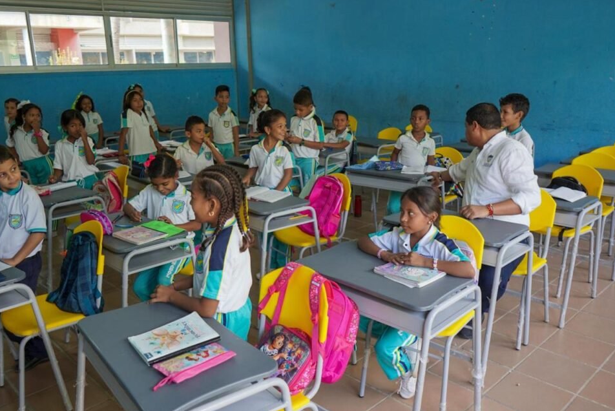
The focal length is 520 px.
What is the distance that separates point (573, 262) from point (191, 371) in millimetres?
2367

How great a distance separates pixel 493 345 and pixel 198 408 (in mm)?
2067

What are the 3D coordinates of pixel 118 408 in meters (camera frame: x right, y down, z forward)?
(-0.85, 0.92, 2.34)

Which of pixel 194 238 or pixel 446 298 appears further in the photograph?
pixel 194 238

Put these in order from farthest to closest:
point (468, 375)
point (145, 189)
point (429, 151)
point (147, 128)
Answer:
point (147, 128)
point (429, 151)
point (145, 189)
point (468, 375)

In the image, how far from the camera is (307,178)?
4.75 metres

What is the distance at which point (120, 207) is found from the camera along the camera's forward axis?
374 centimetres

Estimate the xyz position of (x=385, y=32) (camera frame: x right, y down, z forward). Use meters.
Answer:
(1.06, -2.35, 7.10)

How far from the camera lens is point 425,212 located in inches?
82.9

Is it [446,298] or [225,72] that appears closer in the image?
[446,298]

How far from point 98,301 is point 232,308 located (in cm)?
87

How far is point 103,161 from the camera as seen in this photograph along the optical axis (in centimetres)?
504

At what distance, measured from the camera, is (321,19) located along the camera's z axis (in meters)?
7.91

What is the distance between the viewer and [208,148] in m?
4.23

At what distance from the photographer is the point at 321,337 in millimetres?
1610

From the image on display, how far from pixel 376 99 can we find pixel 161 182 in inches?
197

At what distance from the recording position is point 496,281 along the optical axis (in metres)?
2.30

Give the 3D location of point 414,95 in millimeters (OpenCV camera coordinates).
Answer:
(1418, -1453, 6928)

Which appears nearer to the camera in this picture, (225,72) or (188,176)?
(188,176)

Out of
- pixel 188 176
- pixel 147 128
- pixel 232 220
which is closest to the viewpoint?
pixel 232 220

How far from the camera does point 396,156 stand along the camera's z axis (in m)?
4.74

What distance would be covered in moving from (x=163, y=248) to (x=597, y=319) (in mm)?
2550

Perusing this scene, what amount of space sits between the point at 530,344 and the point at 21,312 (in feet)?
8.39
